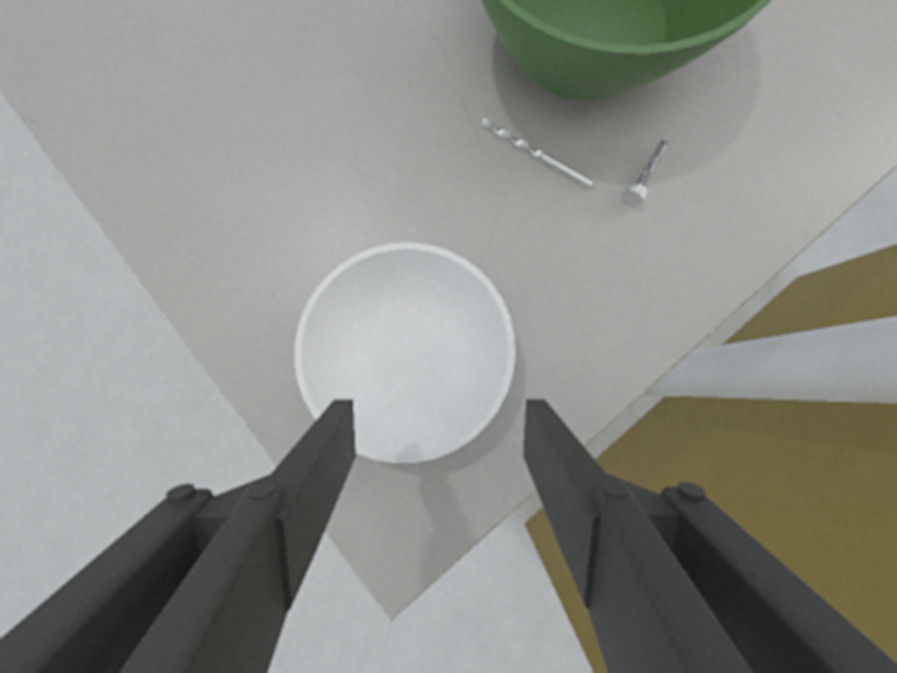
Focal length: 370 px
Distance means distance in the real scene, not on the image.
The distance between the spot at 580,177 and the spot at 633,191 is 0.028 m.
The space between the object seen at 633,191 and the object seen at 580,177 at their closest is 0.016 m.
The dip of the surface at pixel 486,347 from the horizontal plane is 48 degrees.
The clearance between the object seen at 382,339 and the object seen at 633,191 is 0.094 m.
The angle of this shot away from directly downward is 8 degrees.
